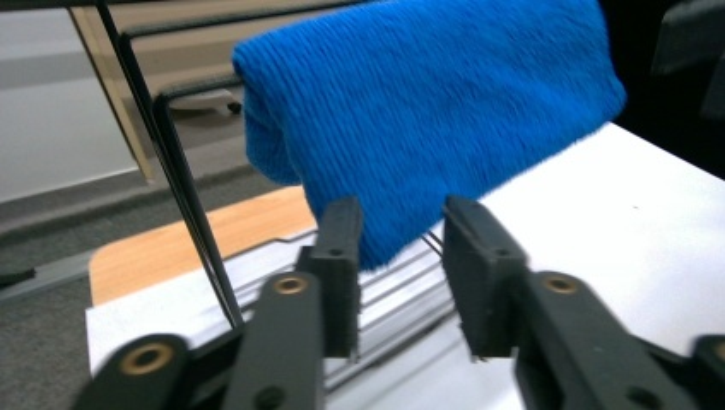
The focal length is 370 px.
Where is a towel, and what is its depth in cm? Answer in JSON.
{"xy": [428, 110], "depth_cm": 14.0}
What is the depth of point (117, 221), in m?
1.215
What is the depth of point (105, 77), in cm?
109.6
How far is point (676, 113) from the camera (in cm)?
119.6
